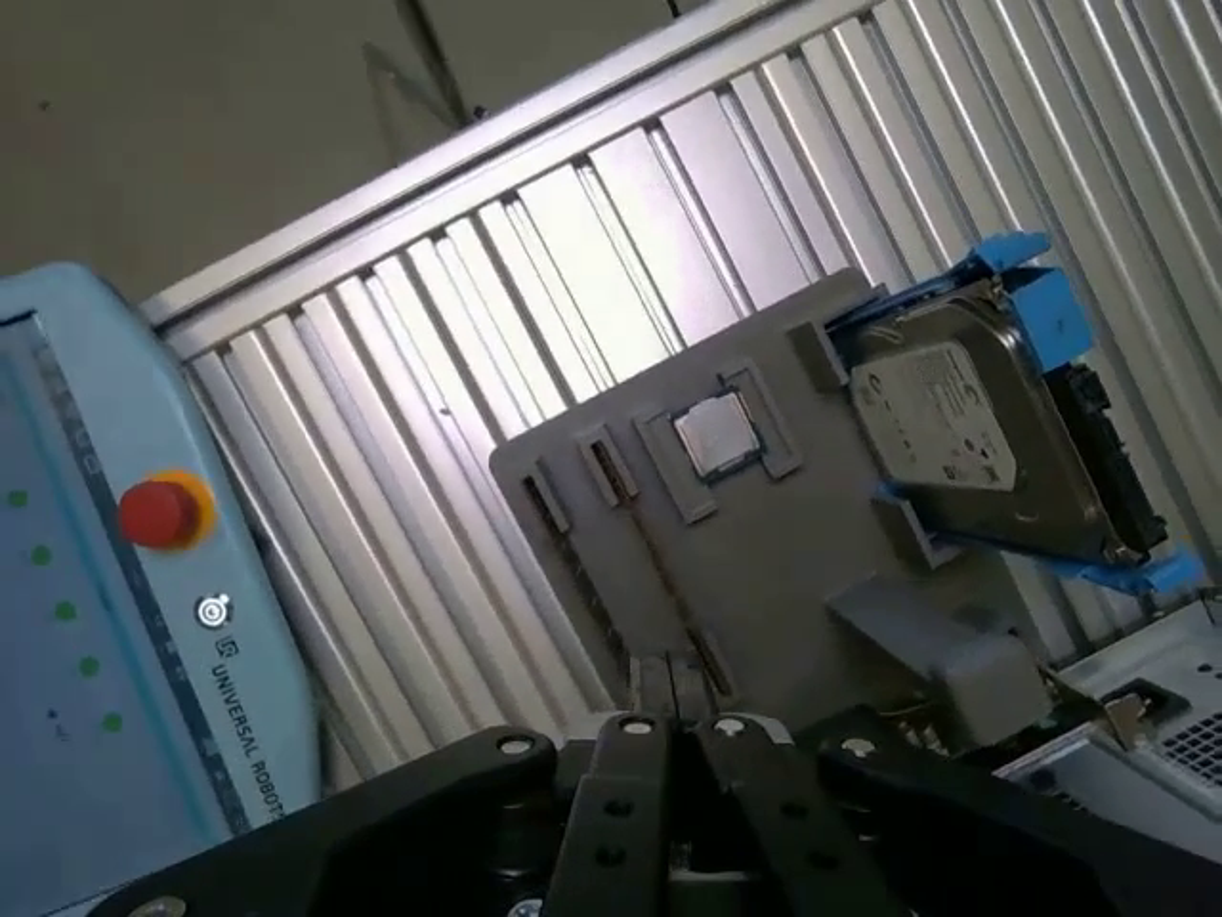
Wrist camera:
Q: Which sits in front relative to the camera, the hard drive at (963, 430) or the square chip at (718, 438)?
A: the hard drive
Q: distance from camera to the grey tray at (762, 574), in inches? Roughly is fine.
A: 15in
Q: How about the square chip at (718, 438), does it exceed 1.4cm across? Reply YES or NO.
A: YES
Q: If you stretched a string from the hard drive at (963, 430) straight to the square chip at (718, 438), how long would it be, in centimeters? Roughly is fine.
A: 11cm
